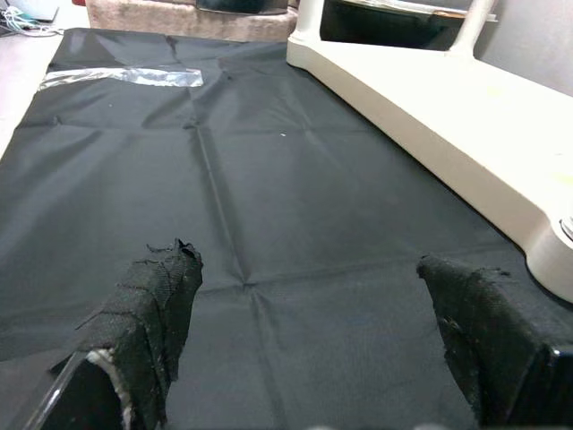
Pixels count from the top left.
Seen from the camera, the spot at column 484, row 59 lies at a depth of 31.0 inches.
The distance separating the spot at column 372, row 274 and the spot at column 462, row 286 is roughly 5.2 inches.
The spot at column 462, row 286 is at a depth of 3.4 inches.
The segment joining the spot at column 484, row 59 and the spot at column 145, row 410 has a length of 36.3 inches.
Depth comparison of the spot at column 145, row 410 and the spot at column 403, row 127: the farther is the spot at column 403, row 127.
